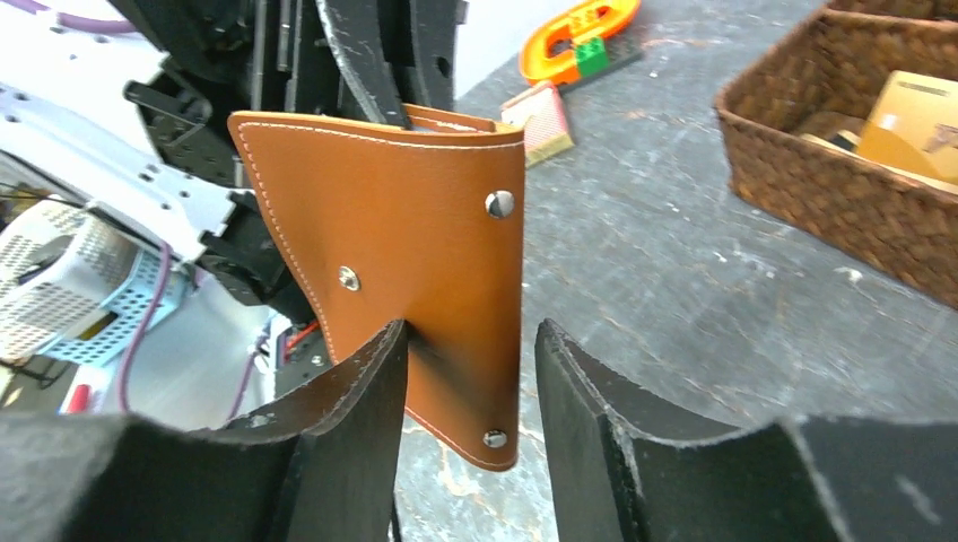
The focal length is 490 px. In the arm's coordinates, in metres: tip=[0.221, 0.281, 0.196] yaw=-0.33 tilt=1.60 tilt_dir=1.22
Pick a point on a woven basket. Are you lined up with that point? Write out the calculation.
Woven basket: pixel (807, 90)
Spot straight below the gripper: (638, 493)
Error right in the image ≈ 0.179 m
Error up in the image ≈ 0.231 m
Image right, in the arm's axes = (cos(yaw), sin(yaw)) = (cos(-0.33), sin(-0.33)) = (0.946, -0.324)
Image up, in the arm's axes = (-sin(yaw), cos(yaw)) = (0.324, 0.946)
Move = error right × image right + error up × image up = 0.179 × (0.946, -0.324) + 0.231 × (0.324, 0.946) = (0.244, 0.161) m
New position = tip + move = (0.221, 0.281) + (0.244, 0.161) = (0.465, 0.442) m
Distance to move = √(0.244² + 0.161²) = 0.292 m
Lined up (within 0.02 m)? 0.292 ≥ 0.02, so no
